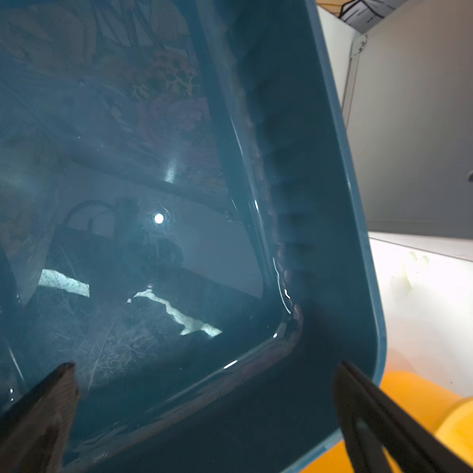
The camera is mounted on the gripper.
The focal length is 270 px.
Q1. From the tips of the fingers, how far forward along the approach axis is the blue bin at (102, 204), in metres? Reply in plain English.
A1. The along-axis distance from the fingertips to the blue bin works out to 0.104 m.

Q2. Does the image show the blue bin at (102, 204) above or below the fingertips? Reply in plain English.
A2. The blue bin at (102, 204) appears above the fingertips in the image.

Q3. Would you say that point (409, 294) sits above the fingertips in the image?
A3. Yes.

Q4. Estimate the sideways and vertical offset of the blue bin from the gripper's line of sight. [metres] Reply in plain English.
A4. Before approaching the blue bin, the arm must first move 0.071 m left and 0.021 m up.

